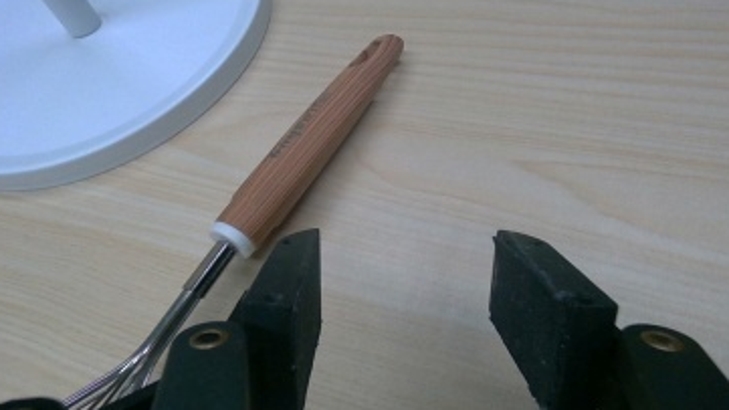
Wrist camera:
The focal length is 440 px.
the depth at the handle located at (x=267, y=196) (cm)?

Looks like 16.0 centimetres.

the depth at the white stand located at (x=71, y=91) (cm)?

Looks like 22.3 centimetres.

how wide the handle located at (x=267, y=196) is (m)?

Probably around 0.019 metres.

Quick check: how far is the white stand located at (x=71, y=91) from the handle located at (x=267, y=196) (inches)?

Roughly 5.7 inches in a straight line.

